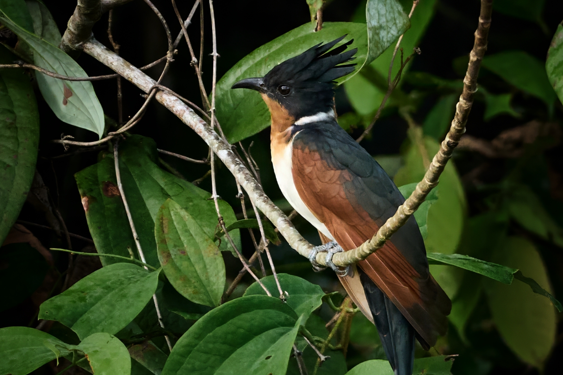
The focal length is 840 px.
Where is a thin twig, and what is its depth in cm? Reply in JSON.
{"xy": [134, 233], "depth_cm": 68.3}
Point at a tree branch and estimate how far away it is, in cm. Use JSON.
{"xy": [207, 138], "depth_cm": 65.2}
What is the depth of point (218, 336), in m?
0.575
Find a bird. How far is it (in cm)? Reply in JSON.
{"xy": [345, 223], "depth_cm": 62.2}
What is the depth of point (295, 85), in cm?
66.6
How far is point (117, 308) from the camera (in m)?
0.597
